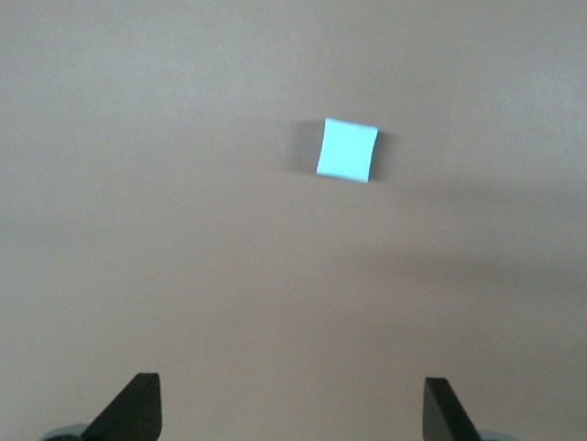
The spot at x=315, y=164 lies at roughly 0.565 m from the camera.
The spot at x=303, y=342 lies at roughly 0.612 m from the camera.
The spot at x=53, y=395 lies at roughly 0.665 m from the camera.
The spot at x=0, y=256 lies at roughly 0.630 m from the camera.
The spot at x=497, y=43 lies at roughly 0.516 m from the camera.
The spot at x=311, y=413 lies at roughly 0.632 m from the camera.
